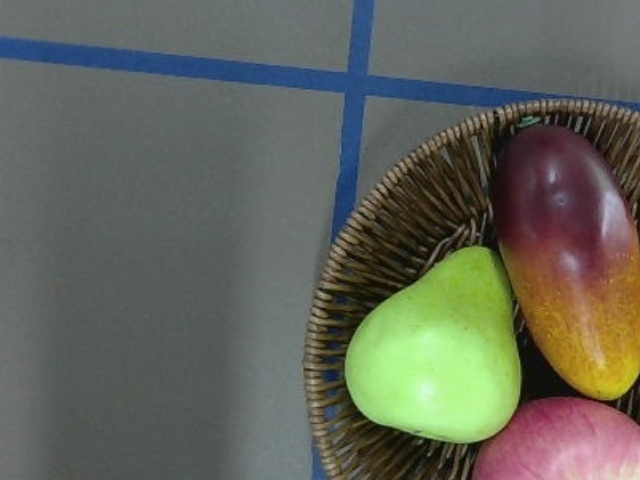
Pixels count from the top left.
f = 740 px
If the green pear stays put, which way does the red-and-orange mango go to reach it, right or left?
left
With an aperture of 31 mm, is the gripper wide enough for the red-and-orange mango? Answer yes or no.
no
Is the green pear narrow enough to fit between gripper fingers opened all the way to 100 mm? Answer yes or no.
yes
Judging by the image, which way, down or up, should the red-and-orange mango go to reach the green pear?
down
